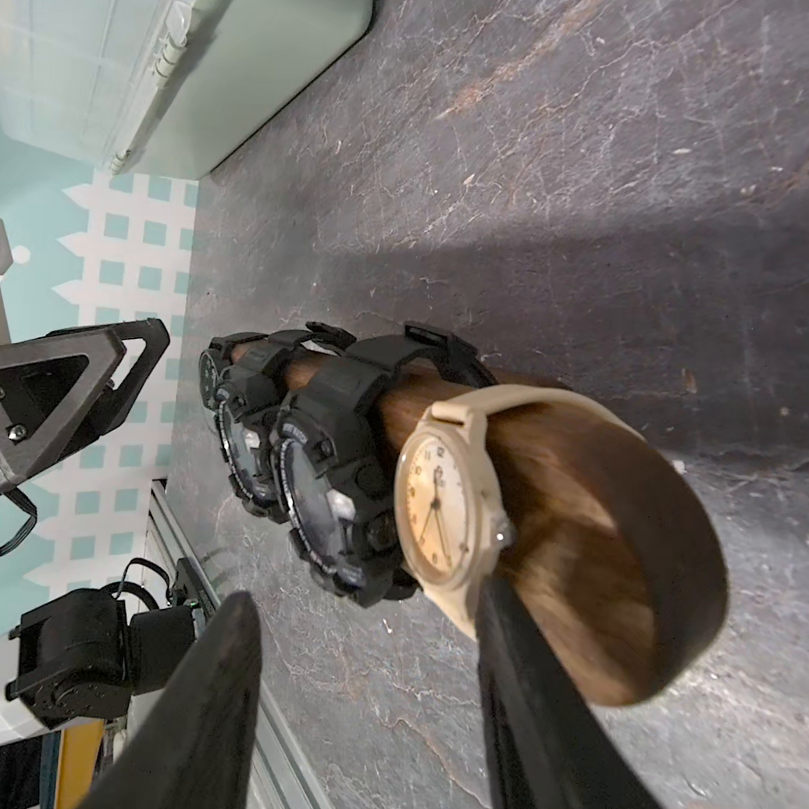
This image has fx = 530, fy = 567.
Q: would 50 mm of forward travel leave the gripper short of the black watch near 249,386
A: Yes
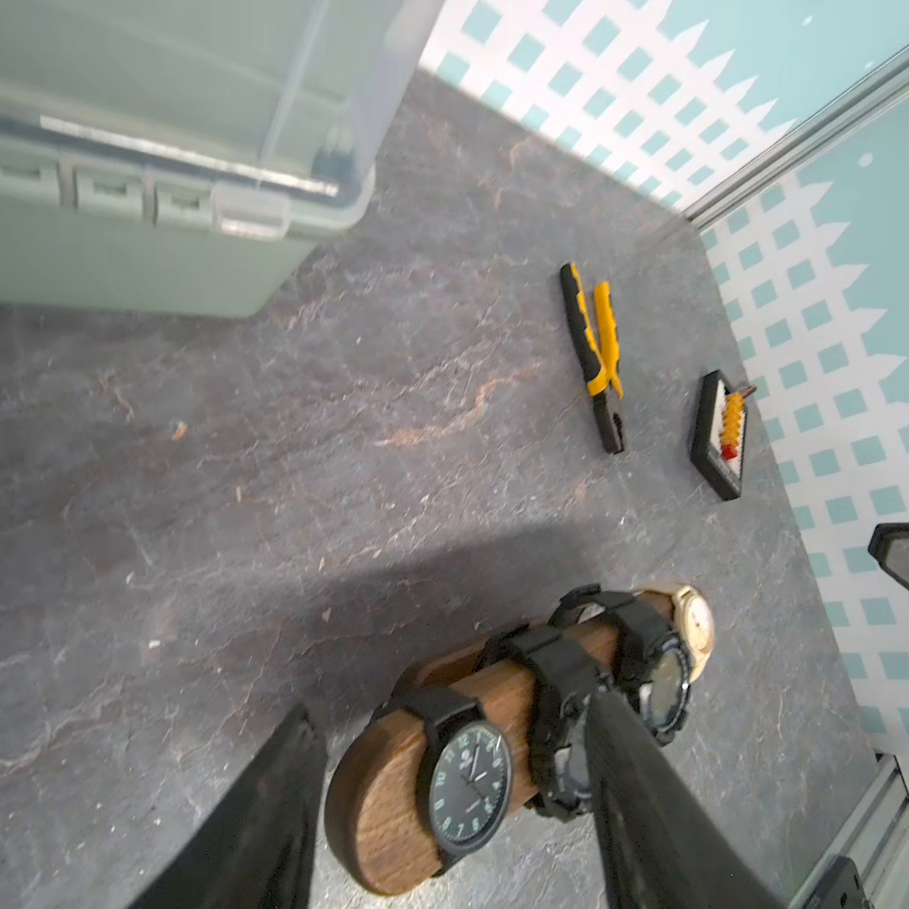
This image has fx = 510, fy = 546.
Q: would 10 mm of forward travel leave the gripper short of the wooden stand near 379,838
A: Yes
